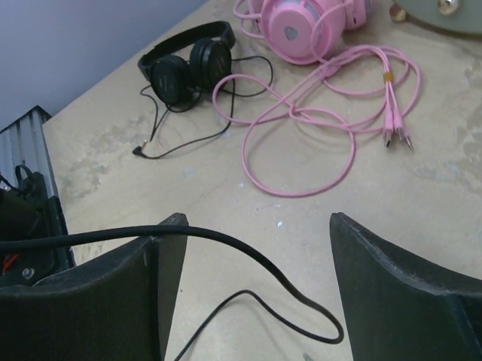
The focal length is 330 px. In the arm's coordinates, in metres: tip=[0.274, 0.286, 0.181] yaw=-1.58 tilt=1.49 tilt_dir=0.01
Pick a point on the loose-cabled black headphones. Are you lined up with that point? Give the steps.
Loose-cabled black headphones: pixel (178, 79)
Spot straight below the gripper: (327, 306)
Gap right in the image ≈ -0.157 m
Gap up in the image ≈ 0.299 m
Image right, in the arm's axes = (cos(yaw), sin(yaw)) = (cos(-1.58), sin(-1.58)) = (-0.009, -1.000)
Image up, in the arm's axes = (-sin(yaw), cos(yaw)) = (1.000, -0.009)
Move = gap right × image right + gap up × image up = -0.157 × (-0.009, -1.000) + 0.299 × (1.000, -0.009) = (0.300, 0.154) m
Target = tip + move = (0.274, 0.286) + (0.300, 0.154) = (0.574, 0.440) m
Distance to move = √(0.300² + 0.154²) = 0.337 m
Lined up (within 0.02 m)? 0.337 ≥ 0.02, so no
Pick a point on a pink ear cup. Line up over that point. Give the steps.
Pink ear cup: pixel (289, 15)
Spot straight below the gripper: (327, 306)
Gap right in the image ≈ 0.009 m (as if seen from straight overhead; perspective puts the point's pixel left of the landing spot)
Gap up in the image ≈ 0.306 m
Image right, in the arm's axes = (cos(yaw), sin(yaw)) = (cos(-1.58), sin(-1.58)) = (-0.009, -1.000)
Image up, in the arm's axes = (-sin(yaw), cos(yaw)) = (1.000, -0.009)
Move = gap right × image right + gap up × image up = 0.009 × (-0.009, -1.000) + 0.306 × (1.000, -0.009) = (0.306, -0.012) m
Target = tip + move = (0.274, 0.286) + (0.306, -0.012) = (0.580, 0.274) m
Distance to move = √(0.306² + (-0.012)²) = 0.306 m
Lined up to begin with (within 0.02 m)? 0.306 ≥ 0.02, so no
